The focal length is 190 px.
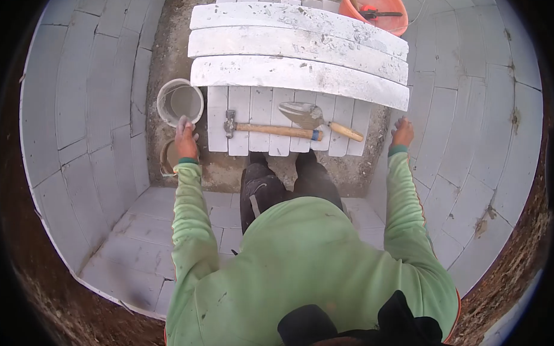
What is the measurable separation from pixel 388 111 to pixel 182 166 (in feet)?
4.741

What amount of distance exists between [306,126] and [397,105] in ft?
1.062

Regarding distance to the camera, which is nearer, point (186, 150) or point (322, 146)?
point (186, 150)

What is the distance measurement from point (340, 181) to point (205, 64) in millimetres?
1309

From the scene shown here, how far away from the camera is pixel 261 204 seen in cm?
54.7

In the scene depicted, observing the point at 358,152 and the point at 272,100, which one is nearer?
the point at 272,100

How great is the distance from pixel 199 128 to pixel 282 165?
2.092ft

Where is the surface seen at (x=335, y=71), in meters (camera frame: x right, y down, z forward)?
(0.141, -0.244, 0.379)

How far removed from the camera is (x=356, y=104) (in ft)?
2.009

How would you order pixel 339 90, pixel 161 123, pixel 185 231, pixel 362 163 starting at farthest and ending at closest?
pixel 362 163 → pixel 161 123 → pixel 339 90 → pixel 185 231

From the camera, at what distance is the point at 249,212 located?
1.815 ft

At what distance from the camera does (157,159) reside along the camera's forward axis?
3.841ft

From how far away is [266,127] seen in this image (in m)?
0.601

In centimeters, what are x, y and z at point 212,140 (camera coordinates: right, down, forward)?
(-23.5, -11.7, 63.5)

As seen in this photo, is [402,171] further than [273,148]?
No

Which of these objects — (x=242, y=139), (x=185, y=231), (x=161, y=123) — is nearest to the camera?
(x=185, y=231)

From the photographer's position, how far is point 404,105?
419mm

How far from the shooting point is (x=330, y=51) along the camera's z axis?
0.360 metres

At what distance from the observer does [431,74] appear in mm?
751

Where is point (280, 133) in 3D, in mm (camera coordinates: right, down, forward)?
(12, -133, 611)

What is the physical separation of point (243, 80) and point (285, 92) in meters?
0.239

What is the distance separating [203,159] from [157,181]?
0.430 m

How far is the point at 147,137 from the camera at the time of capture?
42.93 inches
